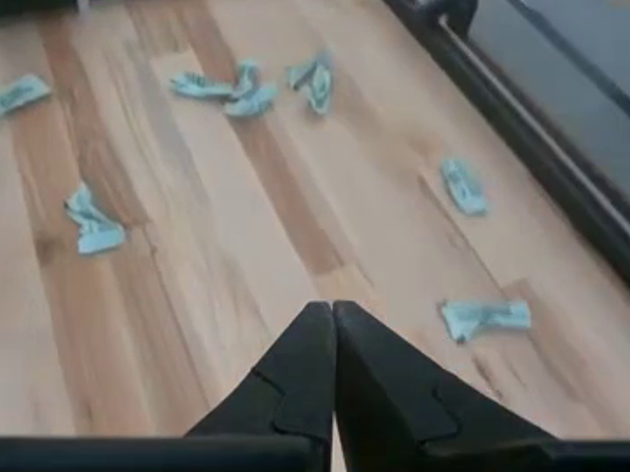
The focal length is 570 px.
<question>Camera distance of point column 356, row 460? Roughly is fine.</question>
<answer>3 in</answer>
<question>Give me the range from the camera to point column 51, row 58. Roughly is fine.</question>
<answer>20 in</answer>
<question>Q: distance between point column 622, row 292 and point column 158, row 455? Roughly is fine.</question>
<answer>19 in</answer>
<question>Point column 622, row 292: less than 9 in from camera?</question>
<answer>no</answer>
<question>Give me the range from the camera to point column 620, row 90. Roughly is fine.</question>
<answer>84 in</answer>
